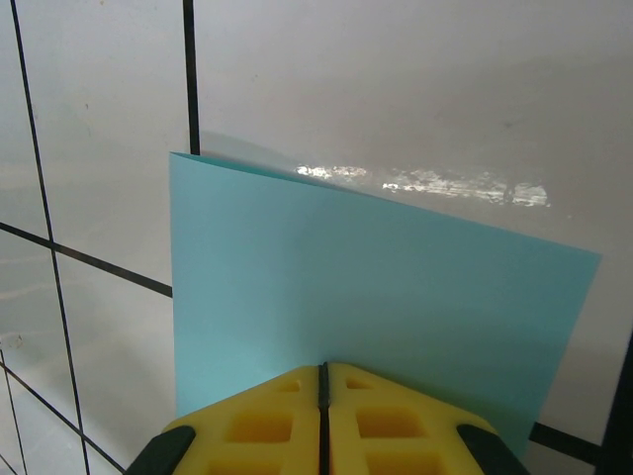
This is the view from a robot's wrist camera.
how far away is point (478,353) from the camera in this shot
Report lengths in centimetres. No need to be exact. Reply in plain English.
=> Along the camera's viewing axis, point (478,353) is 7 centimetres out.
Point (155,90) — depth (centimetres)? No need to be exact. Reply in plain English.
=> From the lens, point (155,90) is about 11 centimetres away.
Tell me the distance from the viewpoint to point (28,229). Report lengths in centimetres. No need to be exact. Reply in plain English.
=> From the lens, point (28,229) is about 18 centimetres away.
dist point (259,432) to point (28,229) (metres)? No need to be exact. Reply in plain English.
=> The distance from point (259,432) to point (28,229) is 0.17 metres.
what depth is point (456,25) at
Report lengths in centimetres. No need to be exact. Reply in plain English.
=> The z-distance from the camera to point (456,25) is 6 centimetres.
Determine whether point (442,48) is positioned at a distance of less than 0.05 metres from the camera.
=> No.
